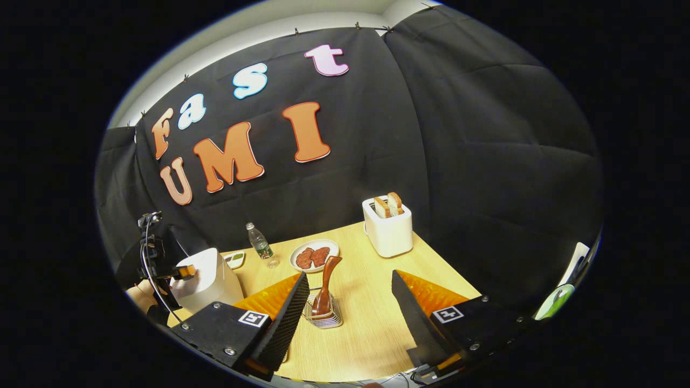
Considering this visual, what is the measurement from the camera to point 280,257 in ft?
2.139

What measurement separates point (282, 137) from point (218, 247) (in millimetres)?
817

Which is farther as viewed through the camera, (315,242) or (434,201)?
(434,201)

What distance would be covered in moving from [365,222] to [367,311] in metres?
0.353

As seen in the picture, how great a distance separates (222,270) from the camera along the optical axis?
40.2 centimetres

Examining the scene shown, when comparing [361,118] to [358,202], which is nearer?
[361,118]

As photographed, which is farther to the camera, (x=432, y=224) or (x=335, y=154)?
(x=432, y=224)

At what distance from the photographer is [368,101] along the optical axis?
0.668m

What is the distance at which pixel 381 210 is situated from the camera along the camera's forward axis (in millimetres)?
482

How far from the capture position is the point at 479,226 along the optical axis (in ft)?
1.878

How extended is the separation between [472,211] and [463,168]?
0.703 ft

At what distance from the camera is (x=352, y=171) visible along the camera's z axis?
77.2cm

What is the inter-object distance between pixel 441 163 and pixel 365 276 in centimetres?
63.7

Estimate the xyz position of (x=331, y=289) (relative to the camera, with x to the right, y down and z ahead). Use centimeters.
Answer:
(-4.4, 29.2, 42.3)

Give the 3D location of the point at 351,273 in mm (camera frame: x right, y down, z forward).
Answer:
(13, 257, 475)

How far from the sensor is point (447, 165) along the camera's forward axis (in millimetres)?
672

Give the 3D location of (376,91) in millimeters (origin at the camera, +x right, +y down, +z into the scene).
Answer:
(140, -567, 655)

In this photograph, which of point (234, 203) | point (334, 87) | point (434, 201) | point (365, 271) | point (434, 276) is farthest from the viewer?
point (434, 201)

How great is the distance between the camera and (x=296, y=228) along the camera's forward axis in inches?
31.99

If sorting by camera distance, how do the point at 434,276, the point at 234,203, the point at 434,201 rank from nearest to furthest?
the point at 434,276 < the point at 234,203 < the point at 434,201

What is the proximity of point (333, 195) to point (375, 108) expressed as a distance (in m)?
0.505

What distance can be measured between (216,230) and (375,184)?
0.912 m

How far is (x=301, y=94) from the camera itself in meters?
0.616
